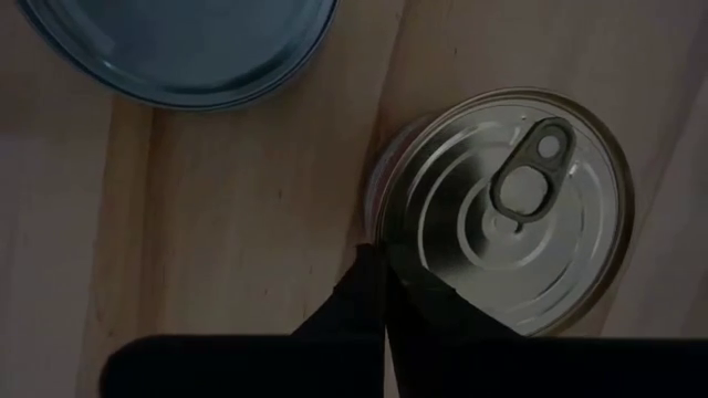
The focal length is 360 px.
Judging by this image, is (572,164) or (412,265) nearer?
(412,265)

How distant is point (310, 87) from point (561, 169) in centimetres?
8.9

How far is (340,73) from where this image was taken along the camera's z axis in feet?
0.423

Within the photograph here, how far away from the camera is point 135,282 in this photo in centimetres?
13.4

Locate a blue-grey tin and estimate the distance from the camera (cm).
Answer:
(181, 50), 9.1 cm

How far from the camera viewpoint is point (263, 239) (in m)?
0.138

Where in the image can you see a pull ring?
[509, 210]

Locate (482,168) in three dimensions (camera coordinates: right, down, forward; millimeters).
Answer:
(40, -11, 114)

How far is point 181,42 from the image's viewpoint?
0.297 ft

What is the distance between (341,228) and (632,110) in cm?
13.3

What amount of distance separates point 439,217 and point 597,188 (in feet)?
0.176

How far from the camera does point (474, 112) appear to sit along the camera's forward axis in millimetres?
108

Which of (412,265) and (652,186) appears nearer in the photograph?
(412,265)

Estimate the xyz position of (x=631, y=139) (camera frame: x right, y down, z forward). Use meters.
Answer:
(0.119, -0.027, 0.153)

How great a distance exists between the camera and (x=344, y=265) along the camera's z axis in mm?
145

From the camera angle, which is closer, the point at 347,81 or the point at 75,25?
the point at 75,25

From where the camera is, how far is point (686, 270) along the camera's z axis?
0.173 metres

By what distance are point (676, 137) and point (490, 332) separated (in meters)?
0.162

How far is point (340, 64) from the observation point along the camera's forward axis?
0.128 meters
